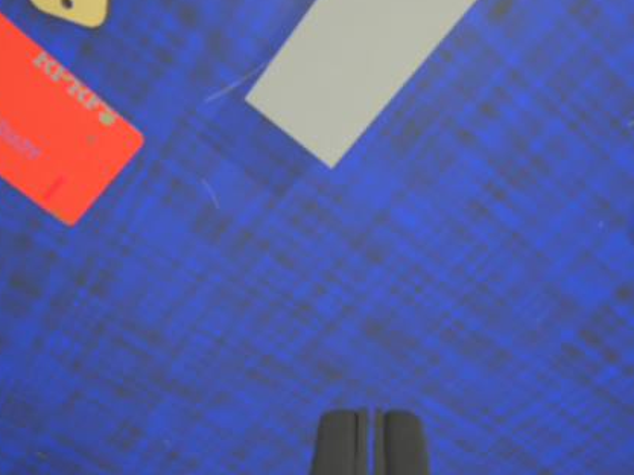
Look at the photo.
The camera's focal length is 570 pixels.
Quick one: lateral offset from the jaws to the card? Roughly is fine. 0.13 m left.
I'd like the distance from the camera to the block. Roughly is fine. About 0.17 m.
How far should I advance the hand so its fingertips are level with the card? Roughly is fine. About 0.14 m.
